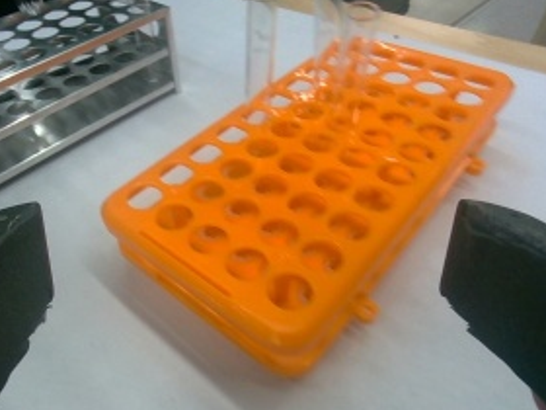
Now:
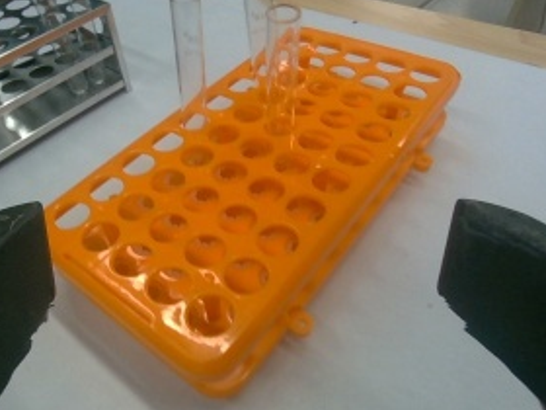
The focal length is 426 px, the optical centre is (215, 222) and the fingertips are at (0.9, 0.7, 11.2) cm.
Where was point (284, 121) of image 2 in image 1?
[346, 119]
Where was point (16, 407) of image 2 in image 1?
[82, 379]
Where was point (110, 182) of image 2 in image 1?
[178, 168]
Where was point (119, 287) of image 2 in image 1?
[196, 264]
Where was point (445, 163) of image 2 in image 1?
[496, 169]
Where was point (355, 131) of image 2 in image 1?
[416, 131]
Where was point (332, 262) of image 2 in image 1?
[395, 253]
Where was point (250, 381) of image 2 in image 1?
[316, 364]
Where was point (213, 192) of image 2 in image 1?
[281, 181]
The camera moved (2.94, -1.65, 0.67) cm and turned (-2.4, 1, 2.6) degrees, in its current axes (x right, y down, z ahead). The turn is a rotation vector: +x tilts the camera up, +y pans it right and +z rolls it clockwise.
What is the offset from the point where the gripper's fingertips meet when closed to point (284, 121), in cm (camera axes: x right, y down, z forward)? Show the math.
Same point in image 1: (346, 119)
Lens distortion: small
Without the rotation = (346, 119) rotated by (2.4, -1, -2.6) degrees = (334, 95)
Parallax in x = 334 - 284 = 50 px
Pixels from centre = 334 - 215 = 119 px
Depth = (focal length × move right - pixels from centre × move ahead) / parallax = (426 × 2.94 - 119 × 0.67) / 50 = (1252.44 - 79.73) / 50 = 1172.71 / 50 = 23.5 cm
Right of the camera = (x - centre x) × depth / focal length = (284 - 215) × 23.5 / 426 = 3.8 cm
Down from the camera = (y - centre y) × depth / focal length = (121 - 222) × 23.5 / 426 = -5.6 cm
From the fingertips = (right, down, depth) - fingertips = (3.8, -5.6, 23.5) - (0.9, 0.7, 11.2) = (2.9, -6.3, 12.3) cm
Between the fingers? no
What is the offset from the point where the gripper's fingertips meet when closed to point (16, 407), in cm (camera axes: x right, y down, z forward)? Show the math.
Same point in image 1: (82, 379)
Lens distortion: small
Without the rotation = (82, 379) rotated by (2.4, -1, -2.6) degrees = (83, 366)
Parallax in x = 83 - 16 = 67 px
Pixels from centre = 83 - 215 = -132 px
Depth = (focal length × move right - pixels from centre × move ahead) / parallax = (426 × 2.94 - (-132) × 0.67) / 67 = (1252.44 - (-88.44)) / 67 = 1340.88 / 67 = 20.0 cm
Right of the camera ≈ -9.5 cm
Down from the camera ≈ 8.8 cm
From the fingertips = (right, down, depth) - fingertips = (-9.5, 8.8, 20.0) - (0.9, 0.7, 11.2) = (-10.4, 8.1, 8.8) cm
Between the fingers? no
